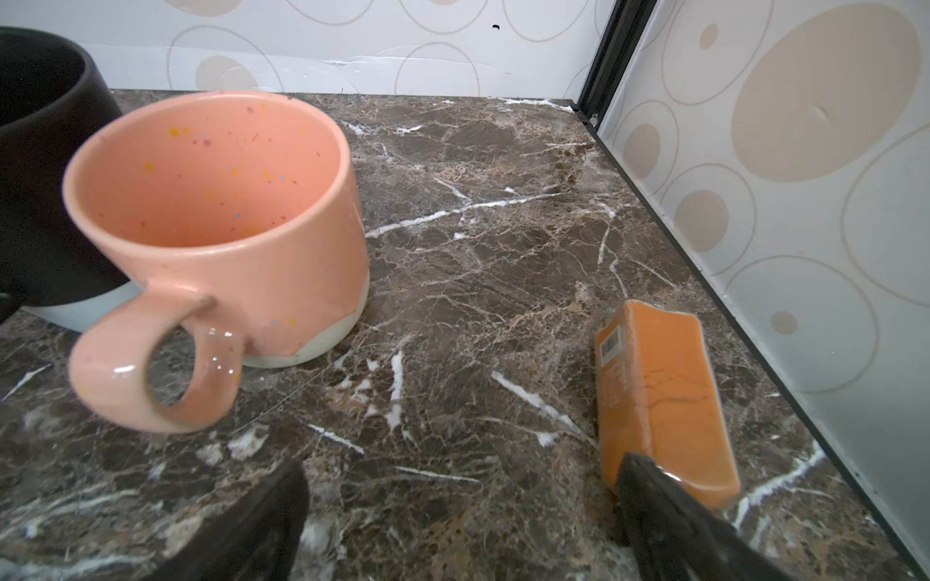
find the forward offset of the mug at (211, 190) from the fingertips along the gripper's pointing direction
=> 100 millimetres
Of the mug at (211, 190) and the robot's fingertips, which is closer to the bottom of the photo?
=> the robot's fingertips
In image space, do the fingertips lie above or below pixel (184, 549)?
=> above
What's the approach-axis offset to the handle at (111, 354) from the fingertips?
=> 9 millimetres
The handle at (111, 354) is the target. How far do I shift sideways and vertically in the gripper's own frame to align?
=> 93 millimetres to the left and 34 millimetres up
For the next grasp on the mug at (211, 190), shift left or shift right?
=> left
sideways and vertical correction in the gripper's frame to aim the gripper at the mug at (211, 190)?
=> 121 millimetres to the left and 56 millimetres up
